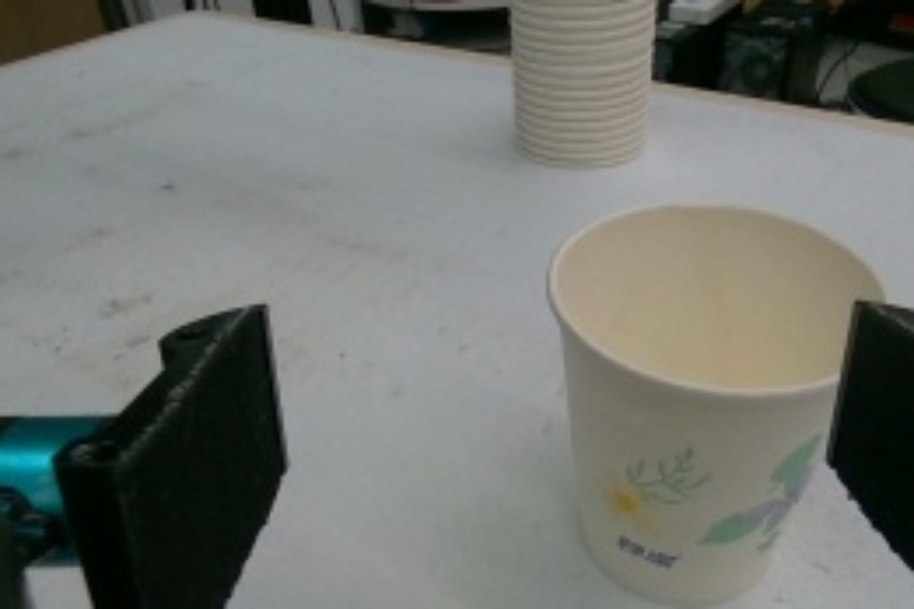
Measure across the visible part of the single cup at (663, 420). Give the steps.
Real size ≈ 9.7 cm
Edges: (607, 572), (742, 208)
Size in the image = √((742 − 607)² + (572 − 208)²) = 388 px
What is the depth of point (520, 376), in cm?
26.6
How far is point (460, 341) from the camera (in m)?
0.283
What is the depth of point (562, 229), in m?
0.345
